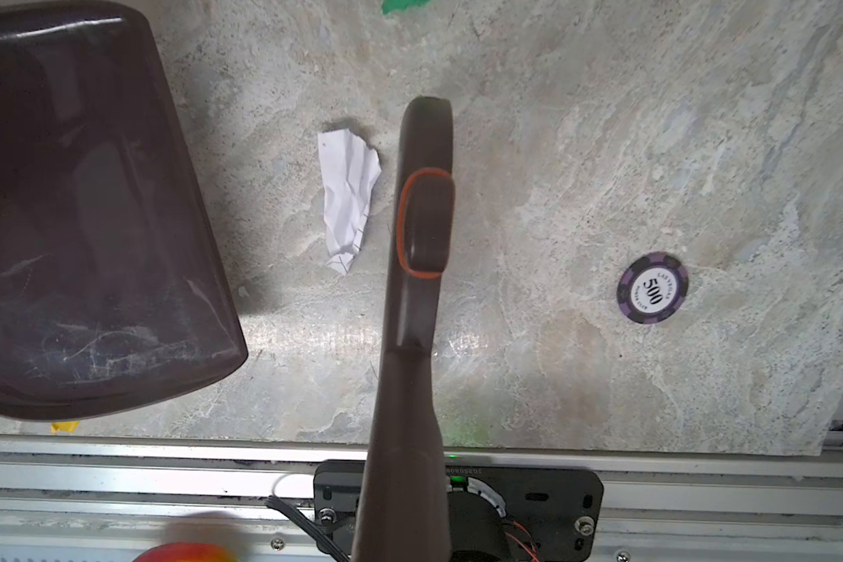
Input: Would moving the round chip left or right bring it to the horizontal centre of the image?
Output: Left.
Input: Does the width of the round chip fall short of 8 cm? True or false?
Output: True.
